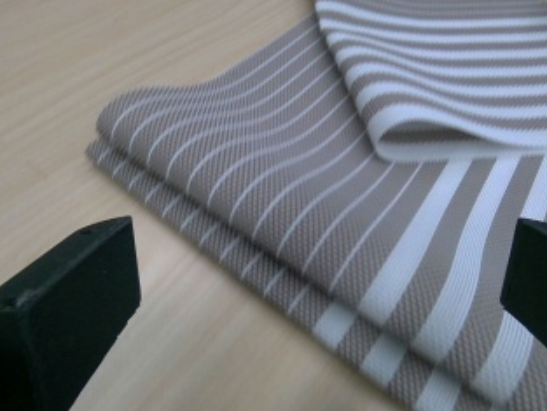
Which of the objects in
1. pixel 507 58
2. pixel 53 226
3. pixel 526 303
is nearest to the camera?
pixel 526 303

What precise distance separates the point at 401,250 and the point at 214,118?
118 mm

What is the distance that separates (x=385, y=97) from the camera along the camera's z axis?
0.705ft

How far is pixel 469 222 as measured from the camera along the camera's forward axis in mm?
185

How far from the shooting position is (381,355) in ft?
0.483

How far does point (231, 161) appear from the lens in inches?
6.85

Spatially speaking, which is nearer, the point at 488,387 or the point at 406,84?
the point at 488,387

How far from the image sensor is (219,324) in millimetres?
165

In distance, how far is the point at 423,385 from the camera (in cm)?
14.1

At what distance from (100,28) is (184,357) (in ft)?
0.860

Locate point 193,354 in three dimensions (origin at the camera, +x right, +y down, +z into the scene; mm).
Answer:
(-33, 62, 158)

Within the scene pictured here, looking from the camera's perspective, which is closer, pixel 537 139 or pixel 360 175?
pixel 360 175

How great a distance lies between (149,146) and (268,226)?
2.77 inches

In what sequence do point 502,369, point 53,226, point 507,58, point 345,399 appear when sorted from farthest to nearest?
point 507,58, point 53,226, point 345,399, point 502,369

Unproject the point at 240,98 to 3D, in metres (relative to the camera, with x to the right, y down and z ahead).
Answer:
(-0.021, -0.067, 0.239)

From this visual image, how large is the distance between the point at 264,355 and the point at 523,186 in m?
0.168

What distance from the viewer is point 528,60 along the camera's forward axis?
0.284 metres

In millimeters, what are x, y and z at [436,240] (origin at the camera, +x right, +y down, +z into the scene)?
(73, 16, 168)

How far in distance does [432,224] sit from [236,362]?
0.109m

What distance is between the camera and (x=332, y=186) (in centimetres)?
18.4

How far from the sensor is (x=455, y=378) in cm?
14.0

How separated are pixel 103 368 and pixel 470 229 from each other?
0.175 meters
